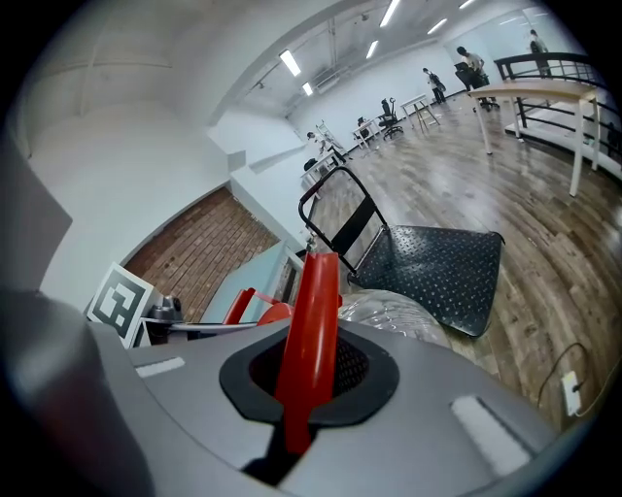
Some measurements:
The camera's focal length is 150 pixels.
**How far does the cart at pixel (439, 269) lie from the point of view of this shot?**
About 644 millimetres

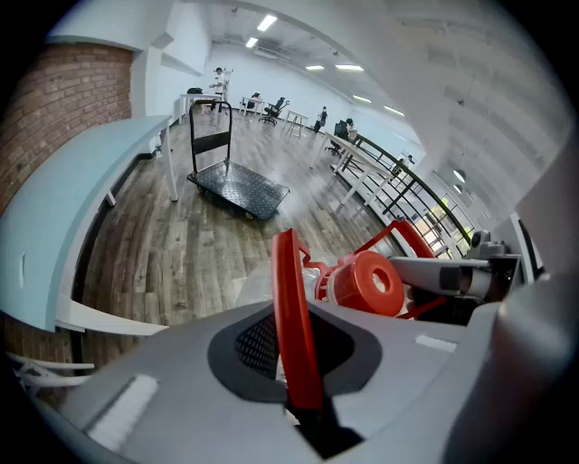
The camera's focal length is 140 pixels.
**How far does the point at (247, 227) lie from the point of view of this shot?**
About 1157 millimetres

